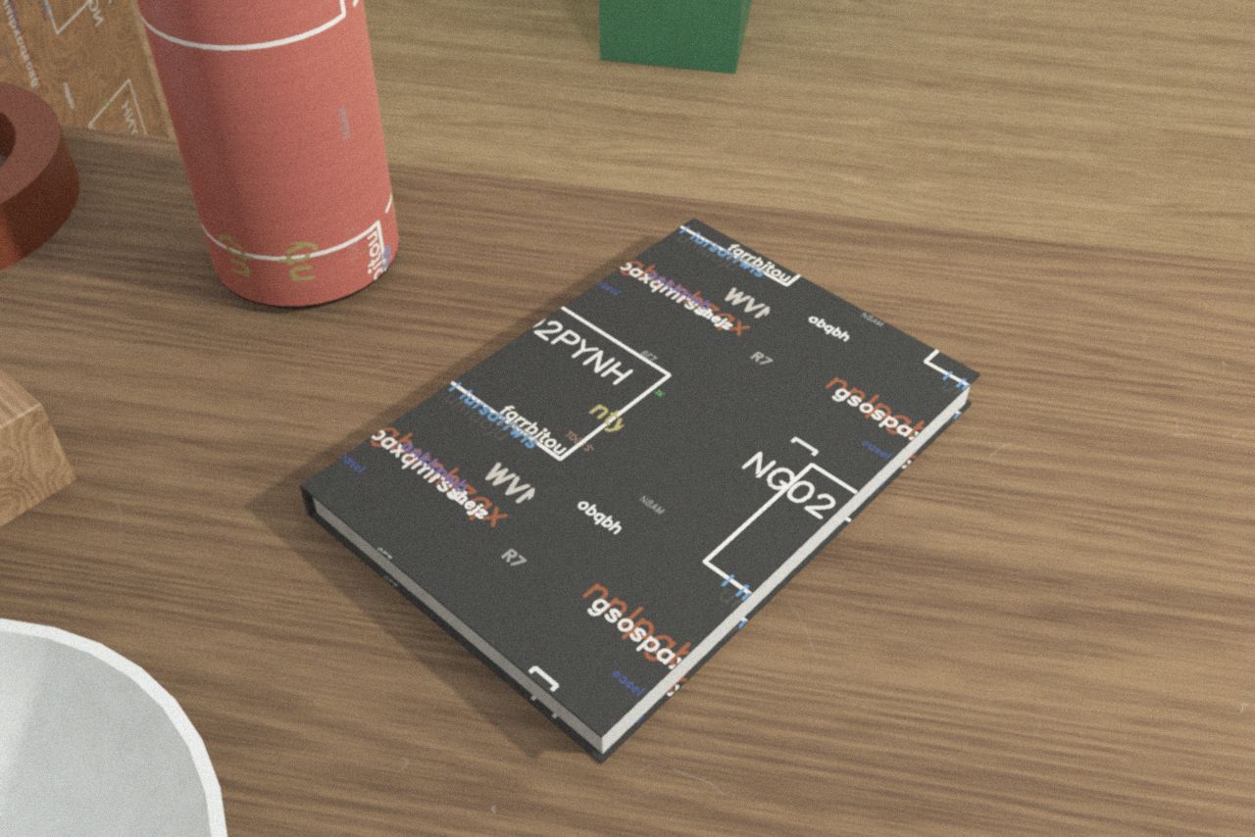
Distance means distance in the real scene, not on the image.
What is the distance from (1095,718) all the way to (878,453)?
0.311ft

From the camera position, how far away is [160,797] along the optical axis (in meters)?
0.282

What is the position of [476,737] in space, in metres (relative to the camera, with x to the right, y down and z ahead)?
(-0.039, 0.082, 0.320)

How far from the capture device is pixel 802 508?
356 mm

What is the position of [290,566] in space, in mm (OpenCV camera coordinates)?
(-96, 42, 357)

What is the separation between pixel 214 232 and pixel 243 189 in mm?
29

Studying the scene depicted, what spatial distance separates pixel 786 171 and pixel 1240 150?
74.9 centimetres

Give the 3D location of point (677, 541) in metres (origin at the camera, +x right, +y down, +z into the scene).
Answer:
(0.014, 0.034, 0.347)

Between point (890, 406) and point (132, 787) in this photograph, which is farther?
point (890, 406)

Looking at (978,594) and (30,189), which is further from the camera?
(30,189)

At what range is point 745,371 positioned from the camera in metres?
0.395

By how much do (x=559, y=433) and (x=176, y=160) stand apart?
227mm

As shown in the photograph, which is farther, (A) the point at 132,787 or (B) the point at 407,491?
(B) the point at 407,491

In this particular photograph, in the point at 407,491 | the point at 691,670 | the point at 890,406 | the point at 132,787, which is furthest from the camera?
the point at 890,406

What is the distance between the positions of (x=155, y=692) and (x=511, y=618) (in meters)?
0.090

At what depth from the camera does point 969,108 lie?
2113mm

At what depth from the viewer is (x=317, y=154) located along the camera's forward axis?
0.391m

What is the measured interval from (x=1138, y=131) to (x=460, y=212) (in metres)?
1.878

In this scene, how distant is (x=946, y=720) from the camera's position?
32.5cm

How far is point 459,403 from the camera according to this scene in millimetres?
384

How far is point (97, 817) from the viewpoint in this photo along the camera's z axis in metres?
0.291

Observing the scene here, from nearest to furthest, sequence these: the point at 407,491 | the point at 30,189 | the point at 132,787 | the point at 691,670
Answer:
the point at 132,787, the point at 691,670, the point at 407,491, the point at 30,189

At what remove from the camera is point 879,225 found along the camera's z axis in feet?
1.548
